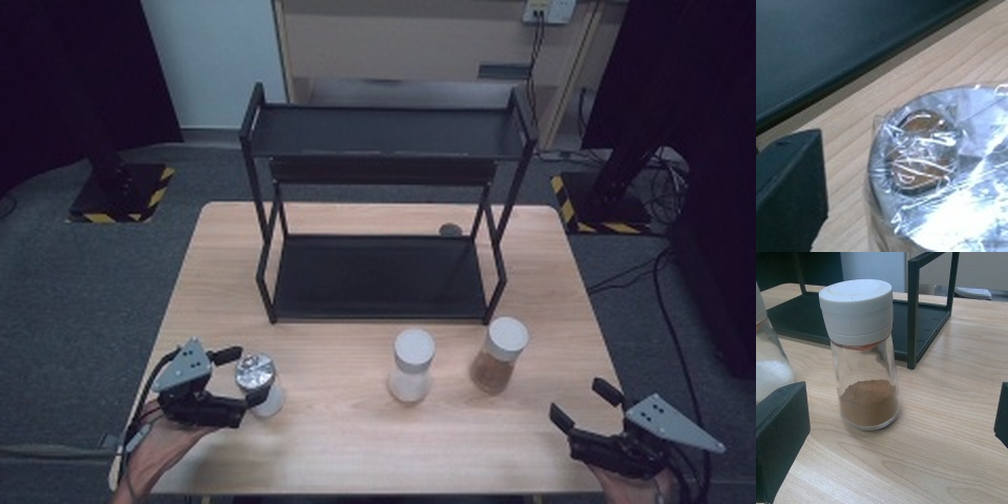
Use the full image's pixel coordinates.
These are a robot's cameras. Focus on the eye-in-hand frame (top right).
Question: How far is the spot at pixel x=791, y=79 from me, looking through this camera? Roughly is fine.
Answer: It's about 36cm away.

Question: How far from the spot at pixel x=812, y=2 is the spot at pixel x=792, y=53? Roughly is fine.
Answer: It comes to 10cm.

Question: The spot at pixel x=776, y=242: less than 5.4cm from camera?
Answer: No.

